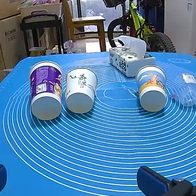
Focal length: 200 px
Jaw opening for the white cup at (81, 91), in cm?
around 5.7 centimeters
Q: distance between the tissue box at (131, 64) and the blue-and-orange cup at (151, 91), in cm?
around 17.2 centimeters
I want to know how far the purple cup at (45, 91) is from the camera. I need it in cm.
around 35.5 centimeters
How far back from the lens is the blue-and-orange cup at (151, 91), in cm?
around 34.2 centimeters
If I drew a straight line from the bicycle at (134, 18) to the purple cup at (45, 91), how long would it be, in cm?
around 129.5 centimeters
